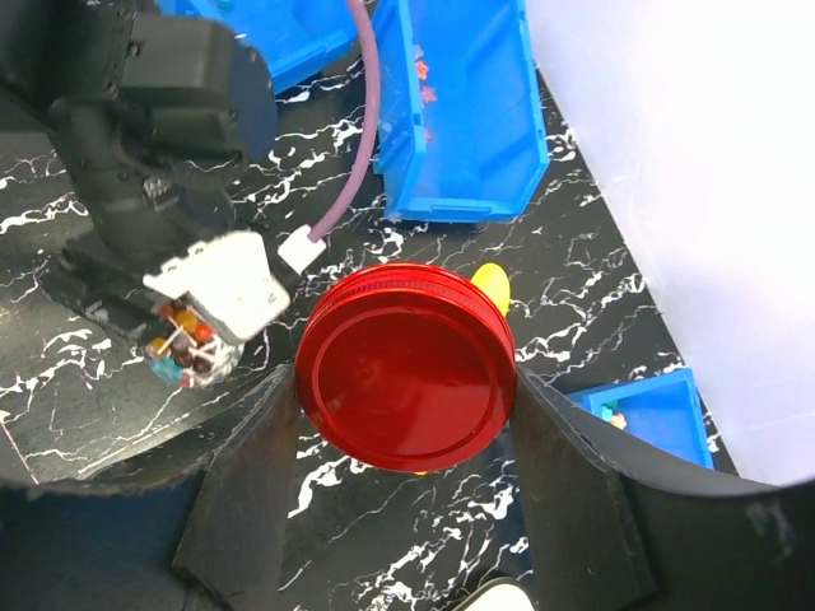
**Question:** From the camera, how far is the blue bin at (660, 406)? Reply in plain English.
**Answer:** 574mm or so.

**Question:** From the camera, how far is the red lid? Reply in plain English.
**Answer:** 138mm or so.

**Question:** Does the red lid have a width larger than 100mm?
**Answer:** No.

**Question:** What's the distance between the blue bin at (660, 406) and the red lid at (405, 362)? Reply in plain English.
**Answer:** It's about 532mm.

